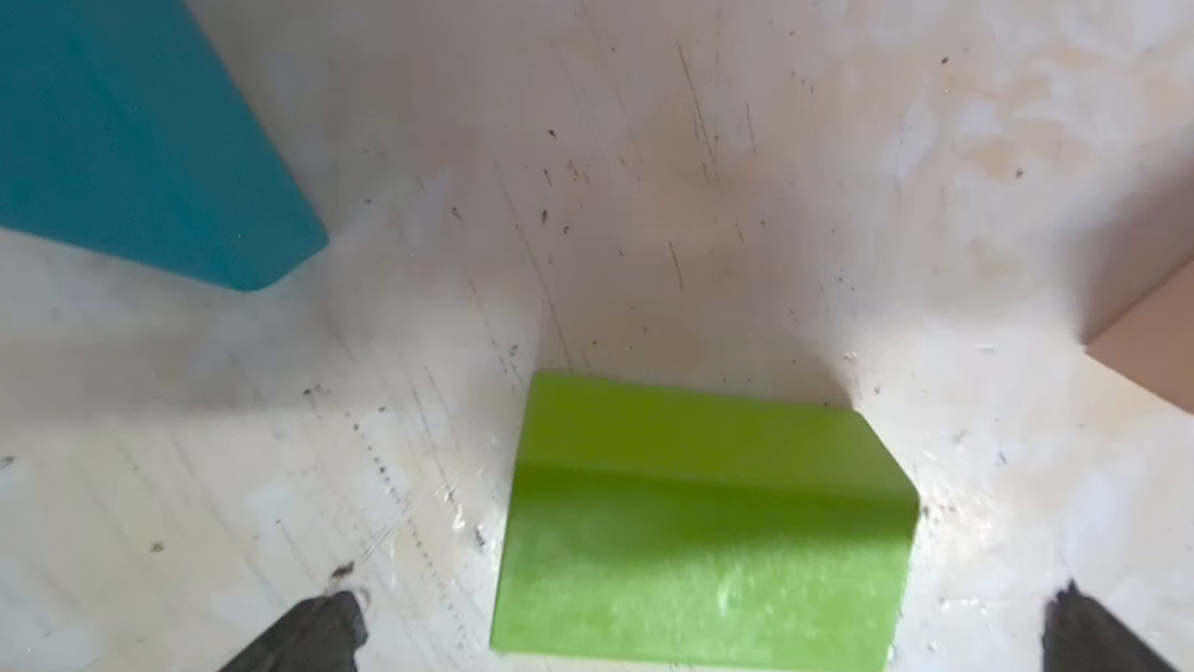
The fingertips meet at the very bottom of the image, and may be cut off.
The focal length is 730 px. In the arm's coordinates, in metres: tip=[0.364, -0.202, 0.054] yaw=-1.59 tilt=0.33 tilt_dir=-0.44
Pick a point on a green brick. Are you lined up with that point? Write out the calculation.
Green brick: at (711, 531)
Where the gripper would land: (671, 574)
Gap right in the picture ≈ 0.007 m
Gap up in the picture ≈ 0.006 m
Picture right, in the arm's axes = (cos(yaw), sin(yaw)) = (cos(-1.59), sin(-1.59)) = (-0.019, -1.000)
Picture up, in the arm's axes = (-sin(yaw), cos(yaw)) = (1.000, -0.019)
Move = gap right × picture right + gap up × picture up = 0.007 × (-0.019, -1.000) + 0.006 × (1.000, -0.019) = (0.006, -0.007) m
Target = tip + move = (0.364, -0.202) + (0.006, -0.007) = (0.370, -0.209) m
Length of the move = √(0.006² + (-0.007)²) = 0.009 m
Lined up (within 0.02 m)? 0.009 < 0.02, so yes
